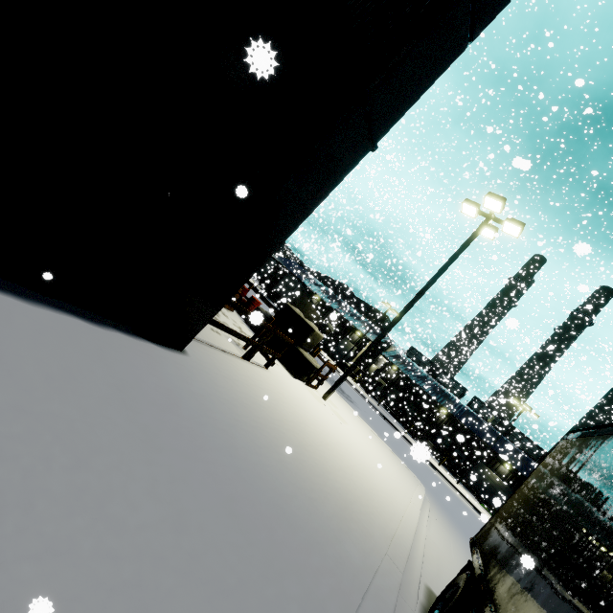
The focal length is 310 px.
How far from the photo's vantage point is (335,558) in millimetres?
3688

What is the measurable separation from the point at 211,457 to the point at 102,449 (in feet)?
4.23

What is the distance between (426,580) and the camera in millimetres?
5984

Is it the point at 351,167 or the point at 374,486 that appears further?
the point at 374,486

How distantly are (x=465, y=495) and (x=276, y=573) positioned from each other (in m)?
28.8

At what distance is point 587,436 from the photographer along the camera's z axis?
15.5ft

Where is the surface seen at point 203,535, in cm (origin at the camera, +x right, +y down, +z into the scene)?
(-85, 189, 252)

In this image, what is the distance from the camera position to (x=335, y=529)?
168 inches

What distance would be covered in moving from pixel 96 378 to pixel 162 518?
1.53 m

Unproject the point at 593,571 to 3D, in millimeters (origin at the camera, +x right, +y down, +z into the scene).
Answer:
(2186, 2018, 2336)

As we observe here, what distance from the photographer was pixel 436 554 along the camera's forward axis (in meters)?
7.82

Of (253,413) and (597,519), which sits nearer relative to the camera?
(597,519)

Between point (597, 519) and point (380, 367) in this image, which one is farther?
point (380, 367)

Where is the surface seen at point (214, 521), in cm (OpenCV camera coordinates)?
(-82, 192, 273)

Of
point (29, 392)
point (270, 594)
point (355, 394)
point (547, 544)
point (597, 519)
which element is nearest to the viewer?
point (29, 392)

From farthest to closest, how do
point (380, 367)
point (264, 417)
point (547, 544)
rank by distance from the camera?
point (380, 367) > point (264, 417) > point (547, 544)

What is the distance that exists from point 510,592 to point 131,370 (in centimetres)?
474

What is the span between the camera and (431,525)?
32.3 ft

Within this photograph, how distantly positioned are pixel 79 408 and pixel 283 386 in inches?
253

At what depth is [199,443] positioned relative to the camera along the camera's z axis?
3.50 meters

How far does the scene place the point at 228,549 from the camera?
2.60 m

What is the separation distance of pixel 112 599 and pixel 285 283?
119ft

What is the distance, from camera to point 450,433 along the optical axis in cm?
4375
